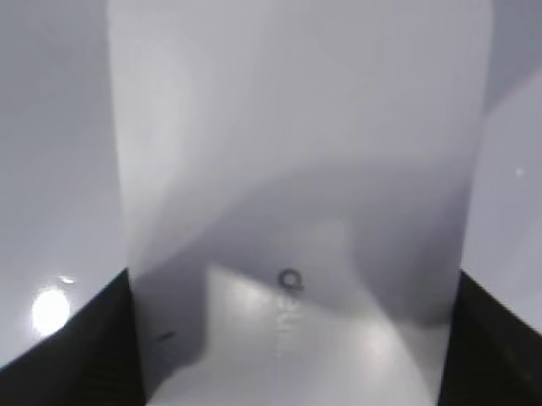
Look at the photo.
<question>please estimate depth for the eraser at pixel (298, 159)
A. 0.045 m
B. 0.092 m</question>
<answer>B.</answer>
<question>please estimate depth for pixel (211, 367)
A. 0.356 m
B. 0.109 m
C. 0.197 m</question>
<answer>B.</answer>
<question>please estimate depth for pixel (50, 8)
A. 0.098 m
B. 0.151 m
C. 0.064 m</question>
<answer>B.</answer>
